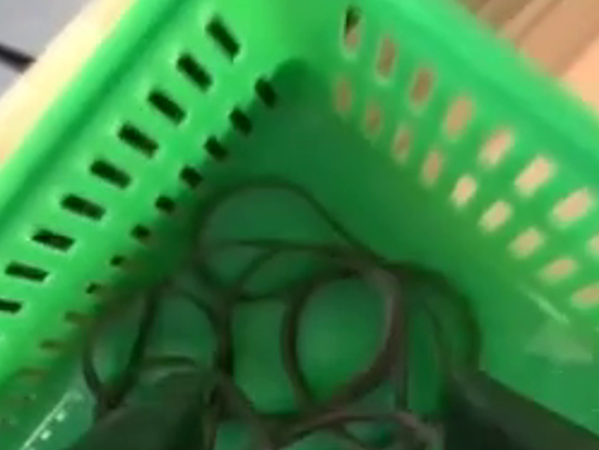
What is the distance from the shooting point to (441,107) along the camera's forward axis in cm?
11.9

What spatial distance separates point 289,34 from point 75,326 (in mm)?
68

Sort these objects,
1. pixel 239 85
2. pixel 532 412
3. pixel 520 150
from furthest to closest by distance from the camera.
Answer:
pixel 239 85
pixel 520 150
pixel 532 412

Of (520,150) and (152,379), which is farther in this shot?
(152,379)

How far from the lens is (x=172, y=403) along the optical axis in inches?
3.51

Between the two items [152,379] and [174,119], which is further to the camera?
[152,379]

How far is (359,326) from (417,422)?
0.021 m

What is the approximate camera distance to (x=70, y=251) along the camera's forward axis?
0.427 ft

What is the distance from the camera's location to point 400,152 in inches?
5.71

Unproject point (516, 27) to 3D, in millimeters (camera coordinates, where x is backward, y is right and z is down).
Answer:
(-157, 42, -38)

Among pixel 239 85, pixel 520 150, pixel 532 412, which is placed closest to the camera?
pixel 532 412

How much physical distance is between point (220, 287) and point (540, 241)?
2.42 inches

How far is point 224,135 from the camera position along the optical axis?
14.7 cm

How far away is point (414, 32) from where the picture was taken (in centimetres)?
10.4

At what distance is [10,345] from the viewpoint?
13.4 cm

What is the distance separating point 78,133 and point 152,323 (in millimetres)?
56

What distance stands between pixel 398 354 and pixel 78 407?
0.067 meters

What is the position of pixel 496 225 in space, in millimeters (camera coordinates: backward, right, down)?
(-141, 35, 0)

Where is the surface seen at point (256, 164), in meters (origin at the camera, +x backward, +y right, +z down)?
(-0.156, -0.009, -0.012)

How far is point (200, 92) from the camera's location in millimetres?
129

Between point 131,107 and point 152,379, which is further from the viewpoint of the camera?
point 152,379

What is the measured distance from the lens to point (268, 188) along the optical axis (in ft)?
0.512

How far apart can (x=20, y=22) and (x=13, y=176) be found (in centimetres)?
109.7
